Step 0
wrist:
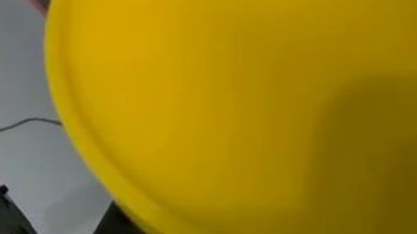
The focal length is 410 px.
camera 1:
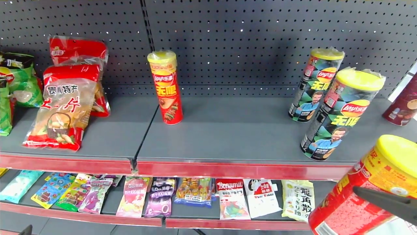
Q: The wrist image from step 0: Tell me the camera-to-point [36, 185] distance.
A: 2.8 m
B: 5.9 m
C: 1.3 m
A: C
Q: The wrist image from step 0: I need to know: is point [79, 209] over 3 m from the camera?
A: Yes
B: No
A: B
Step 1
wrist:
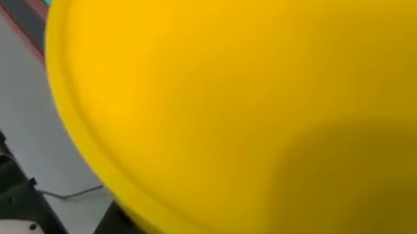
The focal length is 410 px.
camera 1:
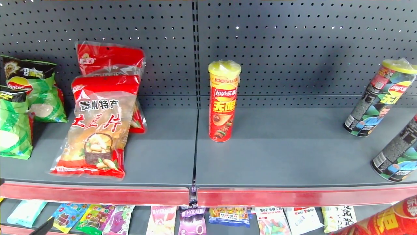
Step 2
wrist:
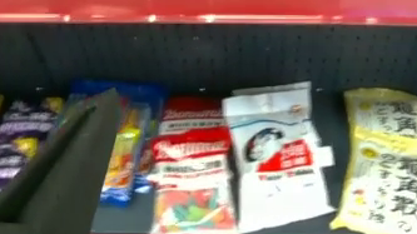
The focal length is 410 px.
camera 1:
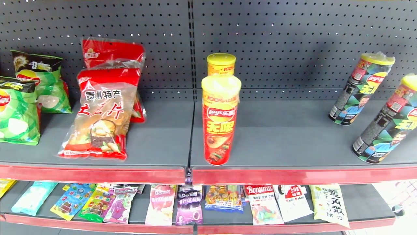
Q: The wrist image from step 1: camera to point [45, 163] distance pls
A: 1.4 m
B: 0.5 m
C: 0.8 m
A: A
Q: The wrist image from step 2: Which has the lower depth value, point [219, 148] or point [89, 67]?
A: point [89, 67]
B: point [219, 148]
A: B
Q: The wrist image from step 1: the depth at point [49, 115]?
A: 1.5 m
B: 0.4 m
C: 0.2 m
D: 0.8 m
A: A
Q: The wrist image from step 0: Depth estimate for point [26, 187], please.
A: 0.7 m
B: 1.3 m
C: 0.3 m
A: B
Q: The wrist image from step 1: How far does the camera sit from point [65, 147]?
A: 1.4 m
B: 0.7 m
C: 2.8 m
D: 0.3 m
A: A
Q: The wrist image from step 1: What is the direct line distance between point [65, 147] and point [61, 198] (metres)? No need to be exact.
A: 0.2 m
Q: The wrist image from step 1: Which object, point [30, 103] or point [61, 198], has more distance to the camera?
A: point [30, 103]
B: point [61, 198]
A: A
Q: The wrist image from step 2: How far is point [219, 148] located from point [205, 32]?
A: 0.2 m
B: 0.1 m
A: A
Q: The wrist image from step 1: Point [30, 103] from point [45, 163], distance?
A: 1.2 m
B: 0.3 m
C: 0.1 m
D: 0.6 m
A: B
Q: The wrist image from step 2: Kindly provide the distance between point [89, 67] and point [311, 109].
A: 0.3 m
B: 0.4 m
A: B
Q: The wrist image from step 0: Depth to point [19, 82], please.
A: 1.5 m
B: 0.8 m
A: A
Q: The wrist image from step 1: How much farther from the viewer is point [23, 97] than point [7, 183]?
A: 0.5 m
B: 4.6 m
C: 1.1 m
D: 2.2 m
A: C
